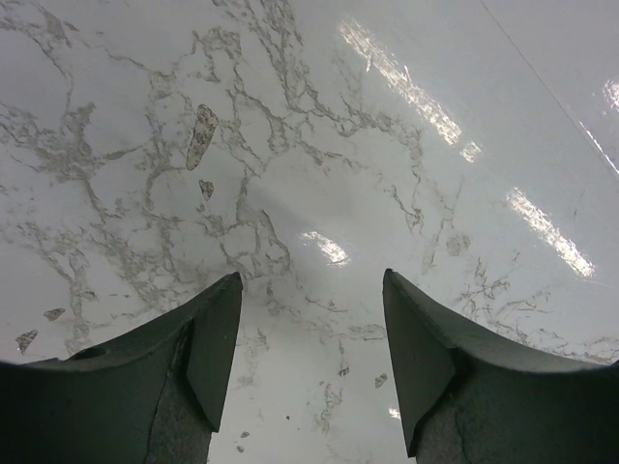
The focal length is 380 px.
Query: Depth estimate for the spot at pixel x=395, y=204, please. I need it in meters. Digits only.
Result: 0.180
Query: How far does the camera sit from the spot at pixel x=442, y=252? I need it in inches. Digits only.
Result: 7.7
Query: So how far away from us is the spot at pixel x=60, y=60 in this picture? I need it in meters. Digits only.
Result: 0.134
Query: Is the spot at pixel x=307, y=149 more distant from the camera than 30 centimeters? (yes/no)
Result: No.
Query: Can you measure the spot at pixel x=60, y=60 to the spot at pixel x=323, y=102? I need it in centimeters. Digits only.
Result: 9.7
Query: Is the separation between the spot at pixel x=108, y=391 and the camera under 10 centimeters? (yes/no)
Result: Yes.
